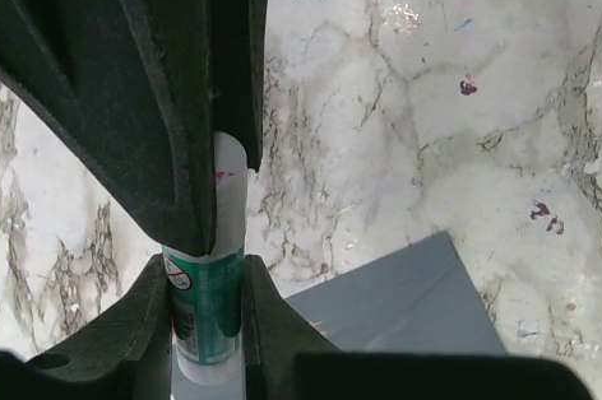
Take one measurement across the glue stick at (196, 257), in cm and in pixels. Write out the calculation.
True size: about 1.8 cm
Endpoints: (163, 256), (242, 259)
Apparent size = sqrt((242 - 163)^2 + (259 - 256)^2) = 79 px
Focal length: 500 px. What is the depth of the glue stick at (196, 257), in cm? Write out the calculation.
Depth = focal length * true size / apparent size = 500 * 1.8 / 79 = 11.4 cm
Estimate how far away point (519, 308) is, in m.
0.28
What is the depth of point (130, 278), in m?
0.38
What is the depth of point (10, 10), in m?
0.07
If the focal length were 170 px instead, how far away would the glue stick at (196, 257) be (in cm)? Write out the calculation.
Depth = focal length * true size / apparent size = 170 * 1.8 / 79 = 3.9 cm
